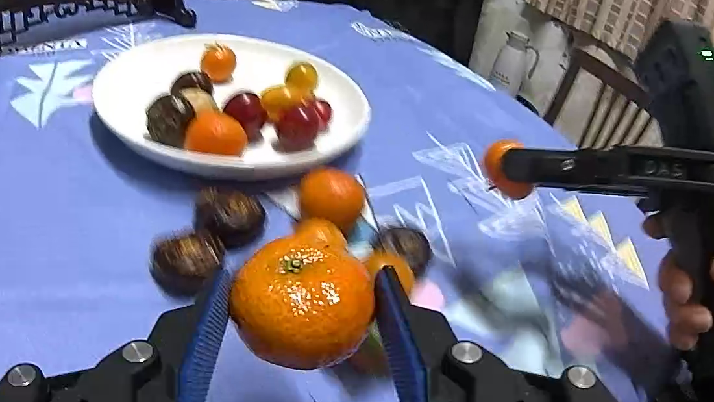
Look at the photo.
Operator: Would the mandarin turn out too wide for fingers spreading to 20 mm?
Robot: yep
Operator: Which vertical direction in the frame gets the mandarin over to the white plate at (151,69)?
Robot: up
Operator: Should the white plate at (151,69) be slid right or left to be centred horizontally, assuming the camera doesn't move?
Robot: right
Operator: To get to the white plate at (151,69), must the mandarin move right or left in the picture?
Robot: left
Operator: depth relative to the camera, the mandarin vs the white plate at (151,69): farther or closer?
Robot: closer
